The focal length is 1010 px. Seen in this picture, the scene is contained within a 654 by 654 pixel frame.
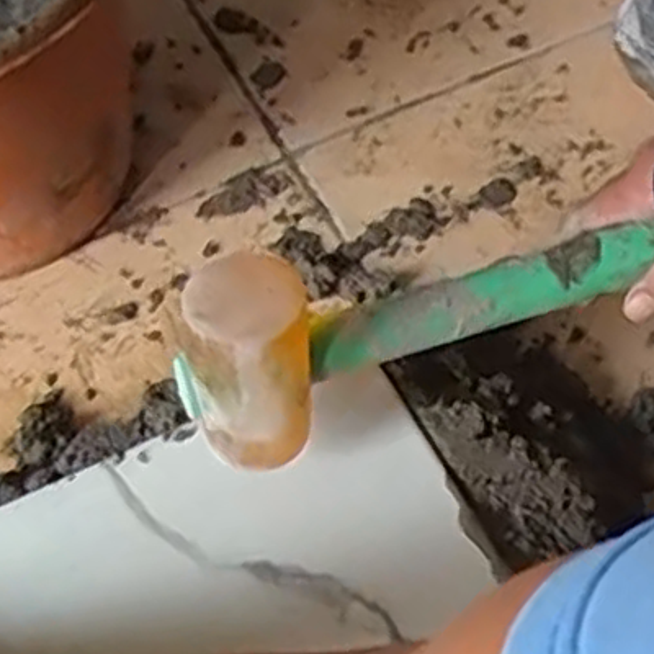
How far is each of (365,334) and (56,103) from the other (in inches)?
9.31

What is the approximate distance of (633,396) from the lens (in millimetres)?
561

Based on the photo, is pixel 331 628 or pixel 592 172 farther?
pixel 592 172

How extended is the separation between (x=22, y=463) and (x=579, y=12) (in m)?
0.501

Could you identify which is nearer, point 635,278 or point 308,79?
point 635,278

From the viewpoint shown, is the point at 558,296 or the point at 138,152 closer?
the point at 558,296

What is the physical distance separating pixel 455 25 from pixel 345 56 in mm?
83

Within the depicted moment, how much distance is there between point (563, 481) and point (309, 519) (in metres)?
0.121

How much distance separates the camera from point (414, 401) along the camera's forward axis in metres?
0.506

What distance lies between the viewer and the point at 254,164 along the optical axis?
68.5 centimetres

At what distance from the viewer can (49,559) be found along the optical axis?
0.457m

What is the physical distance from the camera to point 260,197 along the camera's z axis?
2.187ft

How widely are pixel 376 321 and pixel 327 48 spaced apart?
1.214 ft

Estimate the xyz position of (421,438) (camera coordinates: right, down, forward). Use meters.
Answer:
(0.045, 0.055, 0.486)

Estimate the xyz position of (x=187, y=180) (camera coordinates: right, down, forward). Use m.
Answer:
(-0.093, -0.096, 0.678)

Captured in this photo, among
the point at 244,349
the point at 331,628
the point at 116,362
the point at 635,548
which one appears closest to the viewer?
the point at 635,548

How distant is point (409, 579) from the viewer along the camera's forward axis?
1.468ft

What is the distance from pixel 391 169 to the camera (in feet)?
2.186

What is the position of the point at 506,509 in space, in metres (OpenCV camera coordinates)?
(0.083, 0.085, 0.467)

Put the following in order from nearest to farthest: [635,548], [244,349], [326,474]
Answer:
[635,548] < [244,349] < [326,474]

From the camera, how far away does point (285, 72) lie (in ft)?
2.410

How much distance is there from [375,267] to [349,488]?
18.3 cm

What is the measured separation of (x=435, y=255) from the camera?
0.627 metres
